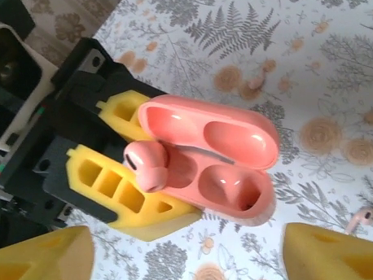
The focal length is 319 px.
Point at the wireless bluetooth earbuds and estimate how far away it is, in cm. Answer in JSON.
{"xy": [146, 164], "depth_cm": 12.6}
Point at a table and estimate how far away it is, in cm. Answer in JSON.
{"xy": [345, 20], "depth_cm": 37.8}
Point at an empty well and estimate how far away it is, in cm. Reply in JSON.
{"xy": [226, 186], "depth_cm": 12.7}
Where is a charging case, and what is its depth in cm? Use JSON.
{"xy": [246, 203], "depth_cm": 12.4}
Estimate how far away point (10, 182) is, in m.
0.15
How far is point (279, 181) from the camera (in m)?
0.34
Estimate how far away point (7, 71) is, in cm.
12.1
